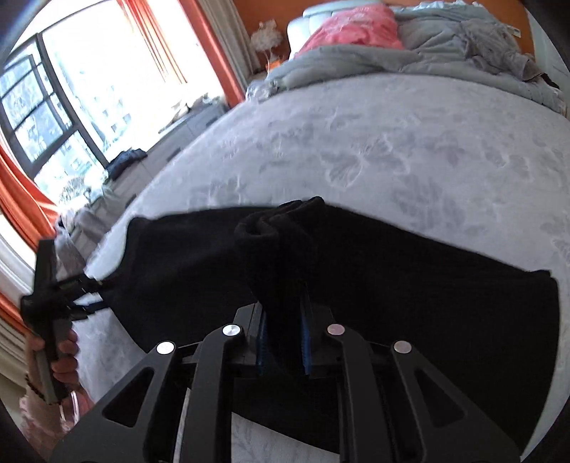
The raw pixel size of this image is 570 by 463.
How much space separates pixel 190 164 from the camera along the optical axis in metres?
0.504

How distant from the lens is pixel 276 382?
0.450 feet

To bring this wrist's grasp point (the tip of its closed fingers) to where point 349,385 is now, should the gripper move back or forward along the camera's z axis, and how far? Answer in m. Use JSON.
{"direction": "back", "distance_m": 0.080}

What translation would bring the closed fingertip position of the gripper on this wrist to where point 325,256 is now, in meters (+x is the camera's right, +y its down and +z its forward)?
(0.033, -0.015, 0.046)

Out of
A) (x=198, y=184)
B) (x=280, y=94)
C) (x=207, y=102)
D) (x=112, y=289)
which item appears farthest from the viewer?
(x=207, y=102)

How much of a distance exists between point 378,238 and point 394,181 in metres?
0.123

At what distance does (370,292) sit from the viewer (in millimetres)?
143

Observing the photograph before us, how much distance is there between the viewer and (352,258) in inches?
6.47

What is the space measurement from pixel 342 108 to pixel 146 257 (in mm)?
509

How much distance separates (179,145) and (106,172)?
59.9 centimetres

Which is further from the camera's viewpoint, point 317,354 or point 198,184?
point 198,184

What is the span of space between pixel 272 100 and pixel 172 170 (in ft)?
1.374

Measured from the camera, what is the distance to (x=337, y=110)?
17.84 inches

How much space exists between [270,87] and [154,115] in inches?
61.93

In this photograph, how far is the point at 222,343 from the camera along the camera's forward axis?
67 millimetres

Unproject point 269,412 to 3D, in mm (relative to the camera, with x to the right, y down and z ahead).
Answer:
(-11, 140, 125)

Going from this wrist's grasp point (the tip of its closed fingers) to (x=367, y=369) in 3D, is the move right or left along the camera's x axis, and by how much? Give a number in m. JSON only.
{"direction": "right", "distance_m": 0.024}

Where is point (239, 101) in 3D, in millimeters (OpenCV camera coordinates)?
(-364, -1067, 1559)

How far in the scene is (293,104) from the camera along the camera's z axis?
0.575 meters

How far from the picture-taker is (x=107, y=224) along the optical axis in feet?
3.260

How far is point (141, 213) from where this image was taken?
421mm

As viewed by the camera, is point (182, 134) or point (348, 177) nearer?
point (348, 177)

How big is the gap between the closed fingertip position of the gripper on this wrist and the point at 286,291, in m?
0.027

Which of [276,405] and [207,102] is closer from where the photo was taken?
[276,405]

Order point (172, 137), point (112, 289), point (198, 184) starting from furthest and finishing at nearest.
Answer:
point (172, 137) > point (198, 184) > point (112, 289)

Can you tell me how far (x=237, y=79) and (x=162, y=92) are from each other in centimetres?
83.5

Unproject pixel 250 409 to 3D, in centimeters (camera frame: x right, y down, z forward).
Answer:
(-2.6, 14.4, 13.2)
